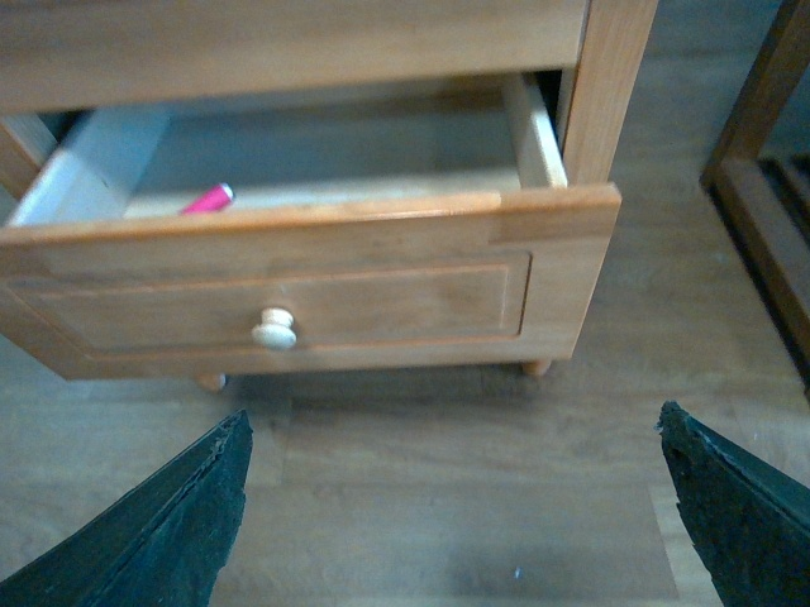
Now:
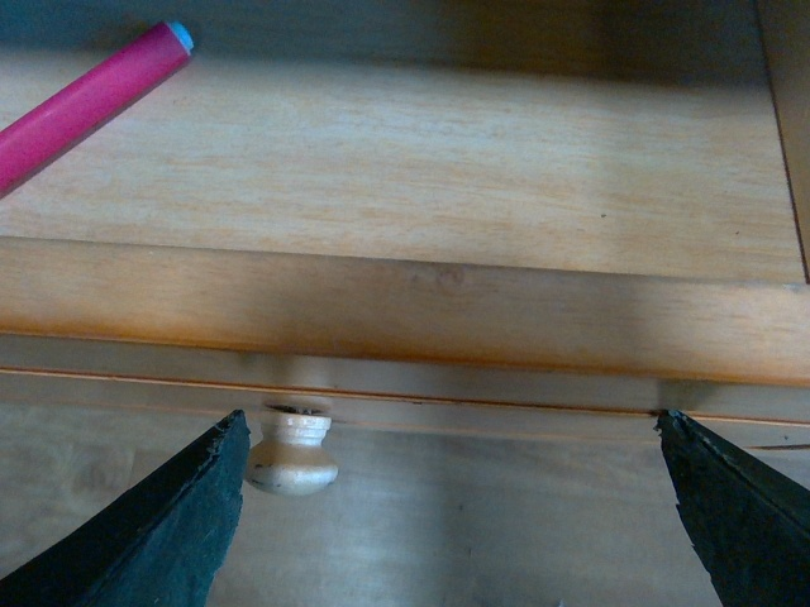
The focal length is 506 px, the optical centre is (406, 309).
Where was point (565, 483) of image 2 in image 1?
[511, 477]
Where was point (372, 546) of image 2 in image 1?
[363, 539]
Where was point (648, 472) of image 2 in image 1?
[576, 462]
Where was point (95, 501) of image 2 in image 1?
hidden
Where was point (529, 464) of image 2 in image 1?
[482, 465]
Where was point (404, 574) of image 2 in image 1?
[389, 559]
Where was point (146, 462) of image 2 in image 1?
hidden
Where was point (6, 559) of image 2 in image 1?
hidden
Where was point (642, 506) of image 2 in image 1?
[574, 488]
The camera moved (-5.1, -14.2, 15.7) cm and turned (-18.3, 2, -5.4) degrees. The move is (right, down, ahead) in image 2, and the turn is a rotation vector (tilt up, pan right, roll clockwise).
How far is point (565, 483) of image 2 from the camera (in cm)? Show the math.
In image 1: (511, 477)
Lens distortion: small
Corrected for the turn = (511, 477) rotated by (18.3, -2, 5.4) degrees = (480, 317)
Disparity in y = 317 − 483 = -166 px
Pixels from centre = 317 − 309 = 8 px
Depth = (focal length × move down − pixels from centre × move ahead) / disparity = (506 × (-14.2) − 8 × 15.7) / (-166) = (-7185.2 − 125.6) / (-166) = -7310.8 / (-166) = 44.0 cm
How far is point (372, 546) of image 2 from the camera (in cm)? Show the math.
In image 1: (363, 539)
Lens distortion: small
Corrected for the turn = (363, 539) rotated by (18.3, -2, 5.4) degrees = (337, 359)
Disparity in y = 359 − 546 = -187 px
Pixels from centre = 359 − 309 = 50 px
Depth = (focal length × move down − pixels from centre × move ahead) / disparity = (506 × (-14.2) − 50 × 15.7) / (-187) = (-7185.2 − 785) / (-187) = -7970.2 / (-187) = 42.6 cm
